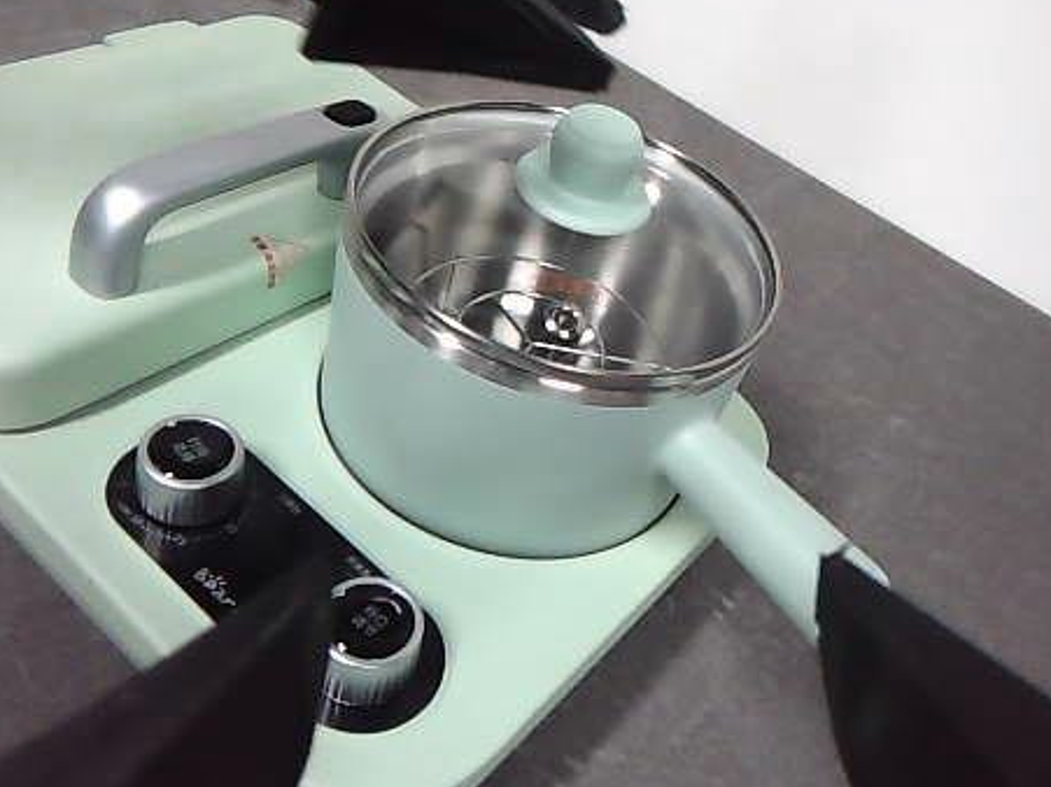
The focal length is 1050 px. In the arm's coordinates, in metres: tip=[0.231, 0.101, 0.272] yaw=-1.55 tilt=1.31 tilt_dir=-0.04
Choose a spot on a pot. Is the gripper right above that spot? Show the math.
Pot: at (630, 252)
Spot straight below the gripper: below the image
Error right in the image ≈ 0.044 m
Error up in the image ≈ 0.242 m
Image right, in the arm's axes = (cos(yaw), sin(yaw)) = (cos(-1.55), sin(-1.55)) = (0.021, -1.000)
Image up, in the arm's axes = (-sin(yaw), cos(yaw)) = (1.000, 0.021)
Move = error right * image right + error up * image up = 0.044 * (0.021, -1.000) + 0.242 * (1.000, 0.021) = (0.243, -0.039) m
Goal = tip + move = (0.231, 0.101) + (0.243, -0.039) = (0.474, 0.062) m
Distance to move = sqrt(0.243^2 + (-0.039)^2) = 0.246 m
Lined up (within 0.02 m)? 0.246 >= 0.02, so no
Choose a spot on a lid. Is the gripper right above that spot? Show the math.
Lid: at (546, 245)
Spot straight below the gripper: below the image
Error right in the image ≈ 0.012 m
Error up in the image ≈ 0.232 m
Image right, in the arm's axes = (cos(yaw), sin(yaw)) = (cos(-1.55), sin(-1.55)) = (0.021, -1.000)
Image up, in the arm's axes = (-sin(yaw), cos(yaw)) = (1.000, 0.021)
Move = error right * image right + error up * image up = 0.012 * (0.021, -1.000) + 0.232 * (1.000, 0.021) = (0.232, -0.007) m
Goal = tip + move = (0.231, 0.101) + (0.232, -0.007) = (0.463, 0.094) m
Distance to move = sqrt(0.232^2 + (-0.007)^2) = 0.232 m
Lined up (within 0.02 m)? 0.232 >= 0.02, so no
